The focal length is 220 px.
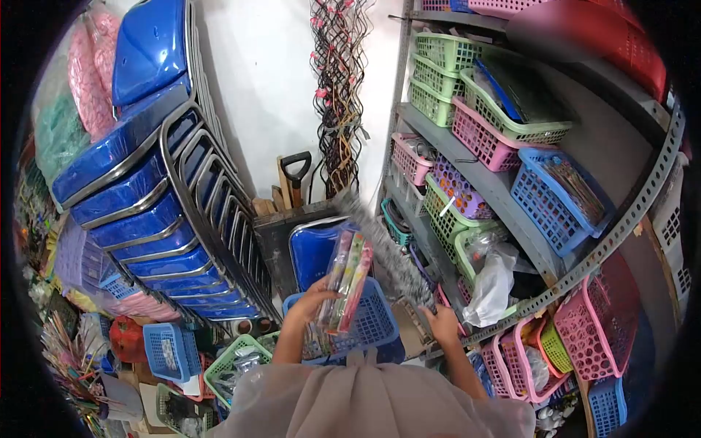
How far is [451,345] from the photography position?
1.380 feet

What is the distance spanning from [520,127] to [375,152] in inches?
33.37

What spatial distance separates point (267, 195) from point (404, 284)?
1.00 m

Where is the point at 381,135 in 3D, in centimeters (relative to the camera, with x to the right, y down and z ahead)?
(13.8, -42.8, 111.5)

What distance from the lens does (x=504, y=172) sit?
61.4 cm

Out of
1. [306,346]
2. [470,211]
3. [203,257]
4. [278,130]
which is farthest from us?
[278,130]

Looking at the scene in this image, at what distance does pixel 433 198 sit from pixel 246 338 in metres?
1.17

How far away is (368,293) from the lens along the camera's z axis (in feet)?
3.38

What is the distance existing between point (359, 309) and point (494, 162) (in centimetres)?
82.1

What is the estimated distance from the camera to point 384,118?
1.04m

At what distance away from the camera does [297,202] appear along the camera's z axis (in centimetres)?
104.3

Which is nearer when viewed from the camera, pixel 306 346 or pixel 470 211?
pixel 470 211

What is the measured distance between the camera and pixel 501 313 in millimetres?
473

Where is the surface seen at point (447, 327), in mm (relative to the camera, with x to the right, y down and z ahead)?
(218, 262, 453)

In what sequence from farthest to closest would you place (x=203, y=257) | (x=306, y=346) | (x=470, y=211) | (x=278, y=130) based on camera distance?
1. (x=278, y=130)
2. (x=306, y=346)
3. (x=470, y=211)
4. (x=203, y=257)

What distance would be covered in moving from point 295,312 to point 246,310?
0.66 metres

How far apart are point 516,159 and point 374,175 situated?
0.84m

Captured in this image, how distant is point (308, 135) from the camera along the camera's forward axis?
38.73 inches

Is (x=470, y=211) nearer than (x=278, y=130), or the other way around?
(x=470, y=211)

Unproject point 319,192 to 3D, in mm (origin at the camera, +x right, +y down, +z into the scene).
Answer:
(-196, -131, 1201)

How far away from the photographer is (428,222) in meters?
1.03

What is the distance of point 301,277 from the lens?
2.977 ft
